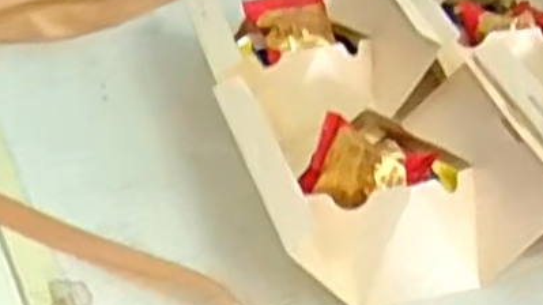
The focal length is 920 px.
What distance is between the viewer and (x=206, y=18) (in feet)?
1.774

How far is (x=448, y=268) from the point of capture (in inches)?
19.16

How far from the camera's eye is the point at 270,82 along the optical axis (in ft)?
1.818

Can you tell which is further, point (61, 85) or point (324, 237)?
point (61, 85)

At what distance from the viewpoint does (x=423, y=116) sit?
0.567 meters

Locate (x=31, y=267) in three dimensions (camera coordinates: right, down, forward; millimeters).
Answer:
(-124, 59, 477)

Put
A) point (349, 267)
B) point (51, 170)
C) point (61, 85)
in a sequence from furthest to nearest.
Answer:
point (61, 85)
point (51, 170)
point (349, 267)

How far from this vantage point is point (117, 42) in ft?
2.060

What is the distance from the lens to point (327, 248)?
1.564ft

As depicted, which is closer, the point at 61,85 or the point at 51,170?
the point at 51,170

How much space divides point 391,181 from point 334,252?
4.7 centimetres

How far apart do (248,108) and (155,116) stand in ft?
0.329

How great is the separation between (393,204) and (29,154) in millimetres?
217

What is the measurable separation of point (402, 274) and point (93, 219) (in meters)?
0.171

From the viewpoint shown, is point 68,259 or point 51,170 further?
point 51,170

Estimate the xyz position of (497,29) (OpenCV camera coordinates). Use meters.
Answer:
(0.147, -0.080, 0.600)

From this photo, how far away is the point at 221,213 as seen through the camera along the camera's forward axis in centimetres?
50.9

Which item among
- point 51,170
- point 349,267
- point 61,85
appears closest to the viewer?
point 349,267

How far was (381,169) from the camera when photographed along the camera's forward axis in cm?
47.5

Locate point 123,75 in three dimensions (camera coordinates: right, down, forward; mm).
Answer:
(-96, -50, 600)

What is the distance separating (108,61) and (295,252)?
24.0 centimetres

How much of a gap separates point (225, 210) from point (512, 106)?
0.554 ft

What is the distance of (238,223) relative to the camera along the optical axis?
1.647ft
